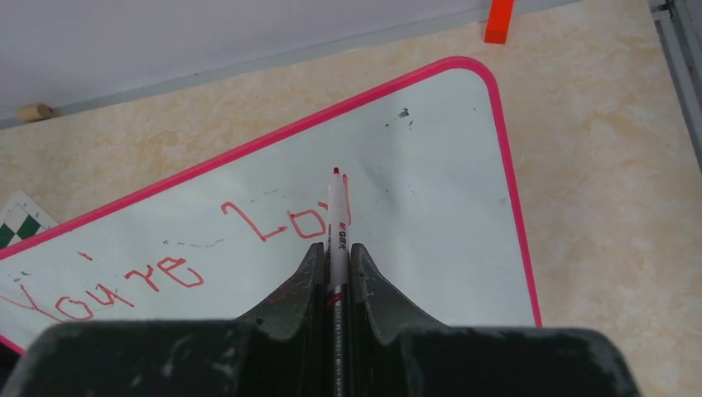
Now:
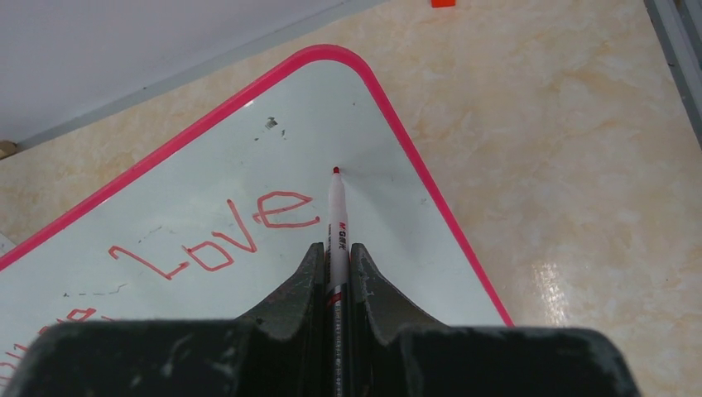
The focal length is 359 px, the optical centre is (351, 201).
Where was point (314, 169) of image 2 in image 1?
[425, 158]
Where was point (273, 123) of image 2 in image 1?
[405, 114]
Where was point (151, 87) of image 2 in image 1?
[203, 74]
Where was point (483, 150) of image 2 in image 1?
[520, 171]
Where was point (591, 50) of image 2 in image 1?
[621, 98]
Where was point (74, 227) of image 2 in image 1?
[201, 180]
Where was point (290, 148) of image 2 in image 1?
[412, 137]
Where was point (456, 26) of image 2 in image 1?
[504, 61]
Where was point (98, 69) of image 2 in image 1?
[159, 50]
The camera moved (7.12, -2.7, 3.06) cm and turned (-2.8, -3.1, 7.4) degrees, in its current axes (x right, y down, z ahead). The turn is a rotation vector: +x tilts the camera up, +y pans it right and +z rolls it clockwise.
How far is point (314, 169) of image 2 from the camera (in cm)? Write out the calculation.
Match in image 1: (425, 158)
Lens distortion: small
Corrected for the turn = (425, 158) rotated by (2.8, 3.1, -7.4) degrees = (439, 129)
Parallax in x = 439 - 314 = 125 px
Pixels from centre = 439 - 351 = 88 px
Depth = (focal length * move right - pixels from centre * move ahead) / parallax = (359 * 7.12 - 88 * 3.06) / 125 = (2556.08 - 269.28) / 125 = 2286.8 / 125 = 18.3 cm
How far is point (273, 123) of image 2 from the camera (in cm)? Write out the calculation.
Match in image 1: (405, 114)
Lens distortion: small
Corrected for the turn = (405, 114) rotated by (2.8, 3.1, -7.4) degrees = (413, 87)
Parallax in x = 413 - 273 = 140 px
Pixels from centre = 413 - 351 = 62 px
Depth = (focal length * move right - pixels from centre * move ahead) / parallax = (359 * 7.12 - 62 * 3.06) / 140 = (2556.08 - 189.72) / 140 = 2366.36 / 140 = 16.9 cm
